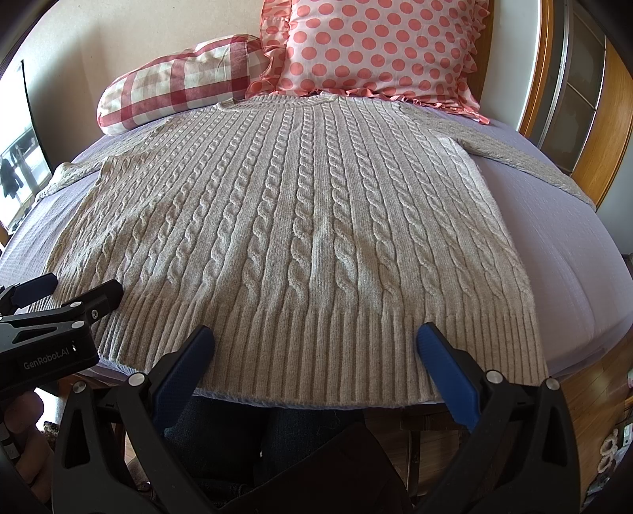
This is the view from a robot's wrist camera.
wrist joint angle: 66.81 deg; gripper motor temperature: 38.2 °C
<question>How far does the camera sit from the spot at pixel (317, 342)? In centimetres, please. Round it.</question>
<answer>approximately 11 centimeters</answer>
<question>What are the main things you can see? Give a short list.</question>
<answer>Knitted sweater, bed, two pillows, gripper jaws</answer>
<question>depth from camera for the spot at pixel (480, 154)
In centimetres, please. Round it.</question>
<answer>approximately 29 centimeters</answer>
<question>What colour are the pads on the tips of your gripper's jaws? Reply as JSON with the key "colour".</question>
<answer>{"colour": "blue"}</answer>
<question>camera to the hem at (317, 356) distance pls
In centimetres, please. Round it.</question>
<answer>approximately 10 centimeters</answer>
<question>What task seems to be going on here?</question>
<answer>Folding or laying out clothing</answer>
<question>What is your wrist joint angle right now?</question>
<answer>66.81 degrees</answer>
